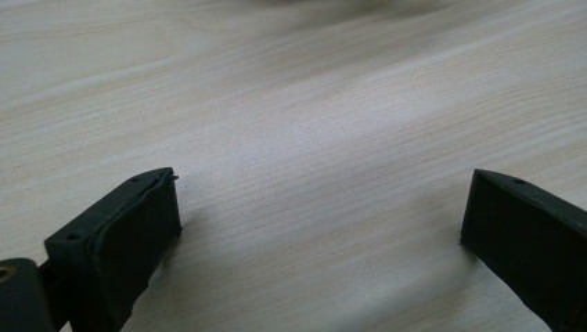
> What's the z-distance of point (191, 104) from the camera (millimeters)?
Approx. 121 millimeters.
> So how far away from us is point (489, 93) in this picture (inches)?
Approx. 4.8 inches.
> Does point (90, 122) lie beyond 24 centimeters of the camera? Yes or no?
No.
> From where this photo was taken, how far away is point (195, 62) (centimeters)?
Approx. 13.2 centimeters.
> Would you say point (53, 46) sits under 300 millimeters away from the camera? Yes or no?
Yes.
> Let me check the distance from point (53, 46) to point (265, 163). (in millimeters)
Approx. 117 millimeters.
